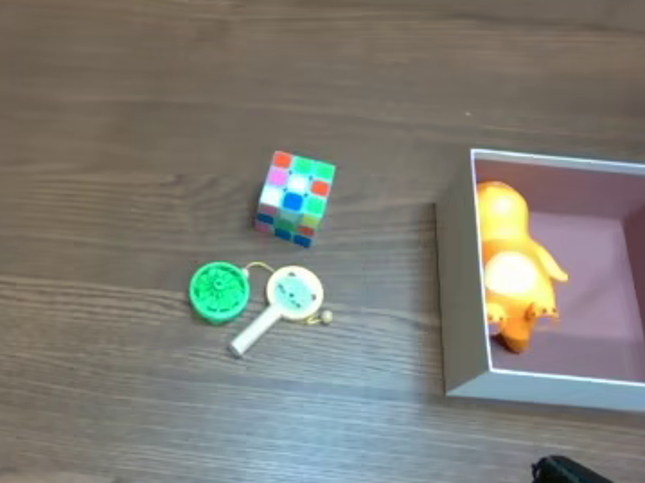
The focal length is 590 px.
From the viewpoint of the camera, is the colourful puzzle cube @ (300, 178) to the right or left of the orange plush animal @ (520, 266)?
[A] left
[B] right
[A]
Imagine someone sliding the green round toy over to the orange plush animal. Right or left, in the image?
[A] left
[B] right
[B]
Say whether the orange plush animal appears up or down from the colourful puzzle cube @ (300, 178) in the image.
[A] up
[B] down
[B]
